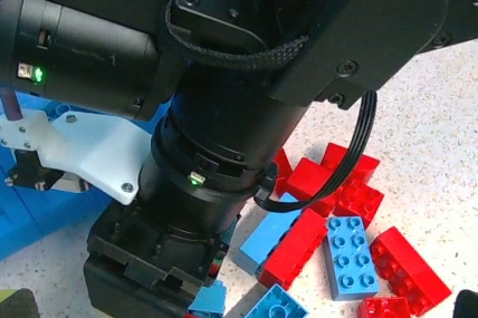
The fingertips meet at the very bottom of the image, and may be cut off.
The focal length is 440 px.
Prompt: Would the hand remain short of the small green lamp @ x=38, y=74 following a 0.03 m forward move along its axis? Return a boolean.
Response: true

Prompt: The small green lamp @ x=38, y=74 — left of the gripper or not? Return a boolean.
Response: true

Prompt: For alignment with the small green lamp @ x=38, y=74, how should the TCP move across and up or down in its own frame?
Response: 0.071 m left, 0.031 m up

